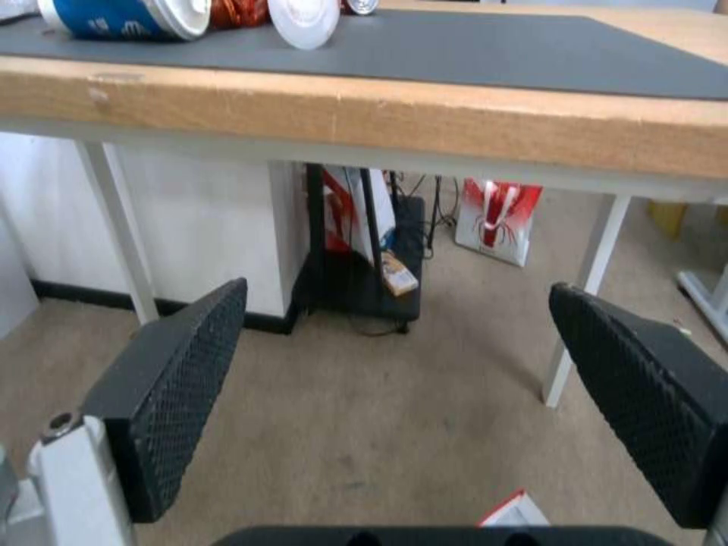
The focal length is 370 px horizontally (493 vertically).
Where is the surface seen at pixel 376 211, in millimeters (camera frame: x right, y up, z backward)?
(37, 160, -1206)

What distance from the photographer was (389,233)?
4.285ft

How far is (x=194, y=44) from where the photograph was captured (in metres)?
0.30

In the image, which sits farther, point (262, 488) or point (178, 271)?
point (178, 271)

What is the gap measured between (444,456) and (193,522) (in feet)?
1.88

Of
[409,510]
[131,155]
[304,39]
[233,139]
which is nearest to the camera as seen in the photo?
[233,139]

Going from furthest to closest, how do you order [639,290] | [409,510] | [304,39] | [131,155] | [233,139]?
[639,290], [131,155], [409,510], [304,39], [233,139]

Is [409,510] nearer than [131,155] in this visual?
Yes

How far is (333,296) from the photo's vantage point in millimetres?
1187

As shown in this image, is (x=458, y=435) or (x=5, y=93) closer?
(x=5, y=93)

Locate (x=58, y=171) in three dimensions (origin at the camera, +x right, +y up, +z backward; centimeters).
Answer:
(-88.6, 23.0, -105.0)

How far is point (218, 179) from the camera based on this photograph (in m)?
0.98

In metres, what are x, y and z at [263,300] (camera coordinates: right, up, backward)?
(-0.315, -0.056, -1.139)

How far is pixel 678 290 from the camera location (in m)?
1.38

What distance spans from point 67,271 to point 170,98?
52.40 inches

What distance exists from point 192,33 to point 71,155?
100.2cm

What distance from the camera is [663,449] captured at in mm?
78

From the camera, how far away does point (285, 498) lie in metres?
0.82

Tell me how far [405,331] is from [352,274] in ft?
0.77

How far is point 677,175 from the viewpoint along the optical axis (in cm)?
18.1

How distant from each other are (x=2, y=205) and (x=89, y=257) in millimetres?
264

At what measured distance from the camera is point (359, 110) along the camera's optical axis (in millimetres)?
198

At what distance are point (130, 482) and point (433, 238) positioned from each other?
4.950 ft
